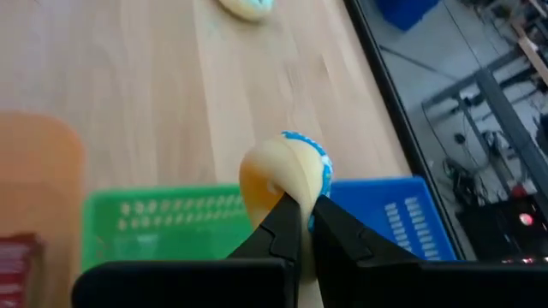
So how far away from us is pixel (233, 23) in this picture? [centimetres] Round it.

Depth: 33 centimetres.

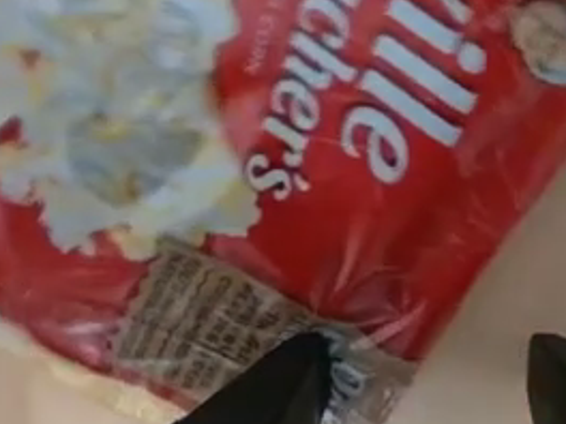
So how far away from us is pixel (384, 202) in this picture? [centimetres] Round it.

Depth: 9 centimetres.

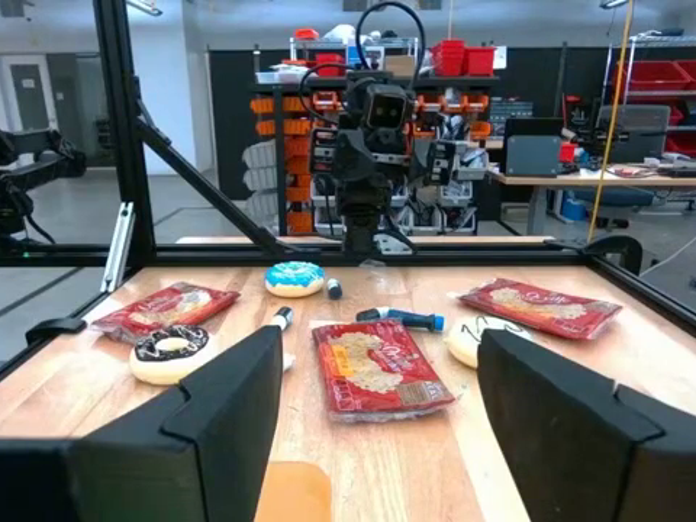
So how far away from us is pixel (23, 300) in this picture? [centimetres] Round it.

Depth: 264 centimetres.

